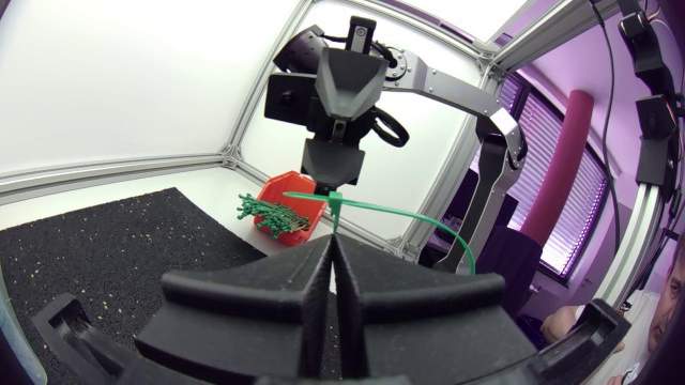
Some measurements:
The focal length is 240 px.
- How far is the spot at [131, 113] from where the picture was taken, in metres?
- Measured from the camera, the spot at [131, 113] is 0.393m away.
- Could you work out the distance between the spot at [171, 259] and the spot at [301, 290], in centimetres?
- The spot at [171, 259] and the spot at [301, 290] sit about 37.2cm from each other.
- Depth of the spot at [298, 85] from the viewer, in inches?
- From the lens, the spot at [298, 85] is about 8.1in away.
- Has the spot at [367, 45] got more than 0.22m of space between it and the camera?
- No
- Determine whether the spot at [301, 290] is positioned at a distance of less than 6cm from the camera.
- Yes
